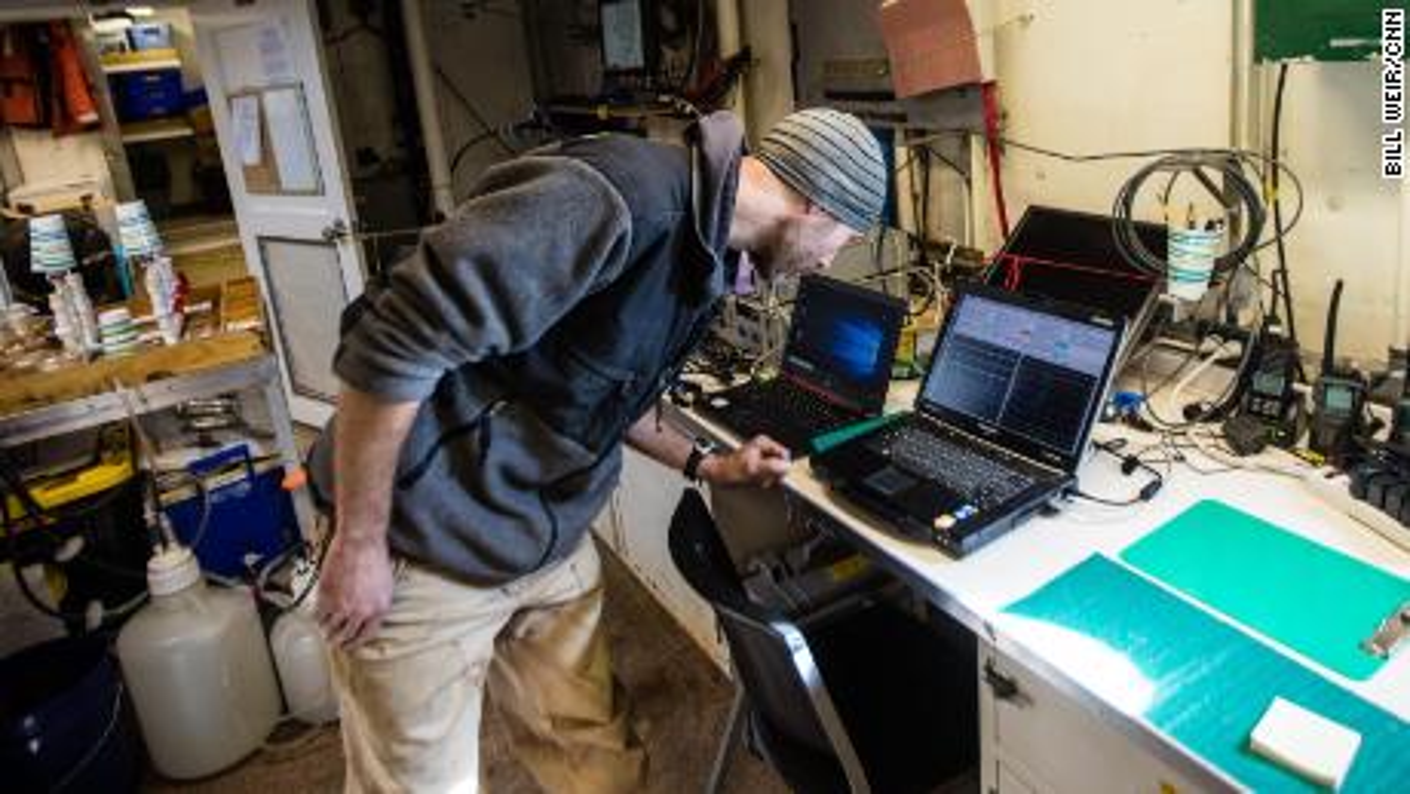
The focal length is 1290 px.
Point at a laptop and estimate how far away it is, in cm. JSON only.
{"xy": [985, 421], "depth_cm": 193.5}
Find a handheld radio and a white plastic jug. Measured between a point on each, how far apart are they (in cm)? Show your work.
Handheld radio: at (1337, 393), depth ≈ 180.1 cm
White plastic jug: at (197, 669), depth ≈ 228.0 cm
Offset in the image plane ≈ 184.7 cm
Depth offset = 228.0 - 180.1 = 47.9 cm
Distance = √(offset in the image plane² + depth offset²) = √(184.7² + 47.9²) = 190.8 cm
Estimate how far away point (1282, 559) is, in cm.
161.7
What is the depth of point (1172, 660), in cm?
146.1
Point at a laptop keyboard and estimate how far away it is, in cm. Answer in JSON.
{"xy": [951, 464], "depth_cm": 186.7}
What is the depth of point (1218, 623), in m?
1.511
